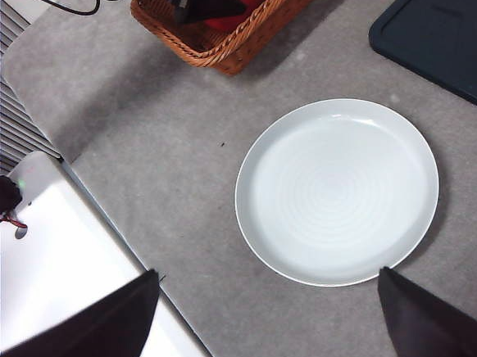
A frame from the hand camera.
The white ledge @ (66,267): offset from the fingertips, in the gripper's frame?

234 mm left, then 166 mm down, then 265 mm forward

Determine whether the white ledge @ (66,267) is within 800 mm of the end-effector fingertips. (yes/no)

yes

